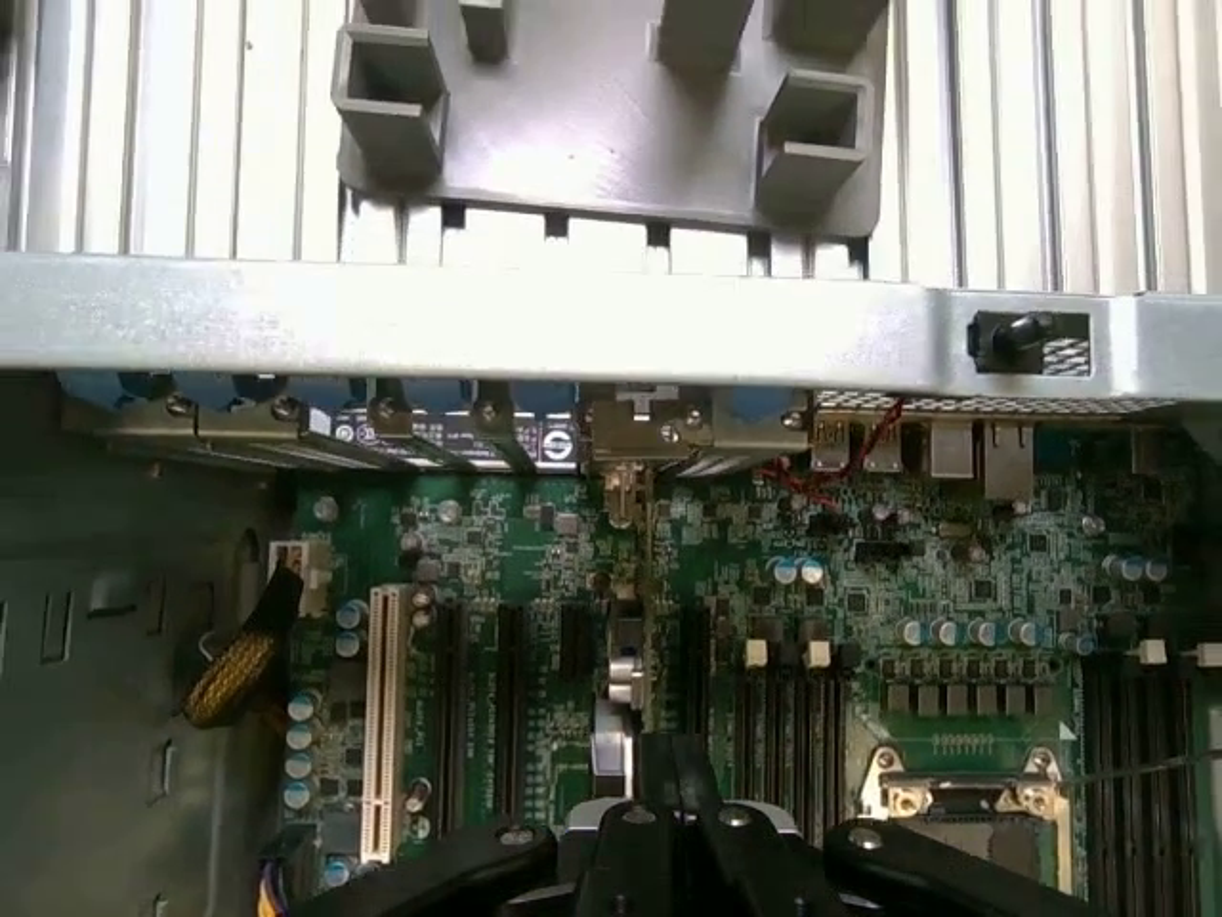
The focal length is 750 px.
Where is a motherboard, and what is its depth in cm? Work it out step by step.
Pixel: (875, 648)
Opposite edges: (292, 656), (1164, 662)
Apparent size = sqrt((1164 - 292)^2 + (662 - 656)^2) = 872 px
True size ≈ 29.2 cm
Distance from the camera = focal length * true size / apparent size = 750 * 29.2 / 872 = 25.1 cm
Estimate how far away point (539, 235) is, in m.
0.288
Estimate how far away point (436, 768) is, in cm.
24.9
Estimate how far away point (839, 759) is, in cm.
25.4
